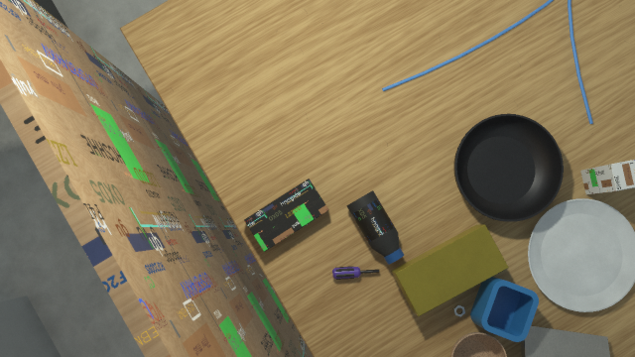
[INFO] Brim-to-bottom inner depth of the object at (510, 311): 6 cm
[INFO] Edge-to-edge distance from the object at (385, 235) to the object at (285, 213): 3 cm
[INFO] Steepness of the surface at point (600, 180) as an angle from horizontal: 90 deg
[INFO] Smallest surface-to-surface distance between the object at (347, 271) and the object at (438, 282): 2 cm
